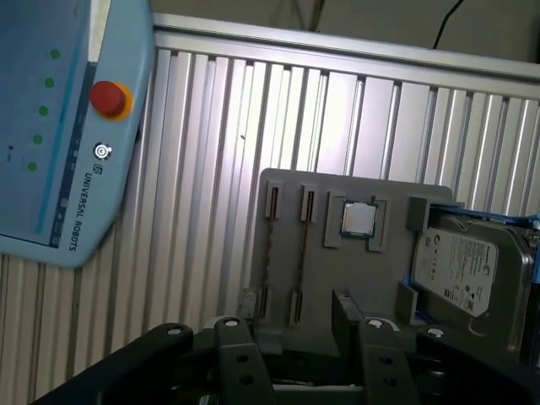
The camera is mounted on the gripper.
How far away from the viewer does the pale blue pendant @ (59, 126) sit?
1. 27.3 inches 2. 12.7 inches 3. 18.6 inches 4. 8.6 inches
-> 2
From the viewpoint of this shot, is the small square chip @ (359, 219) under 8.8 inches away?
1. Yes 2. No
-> 2
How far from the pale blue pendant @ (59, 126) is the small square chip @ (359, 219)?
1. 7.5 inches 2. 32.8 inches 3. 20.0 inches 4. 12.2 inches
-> 4
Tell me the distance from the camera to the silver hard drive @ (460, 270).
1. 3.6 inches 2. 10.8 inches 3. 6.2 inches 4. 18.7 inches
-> 2
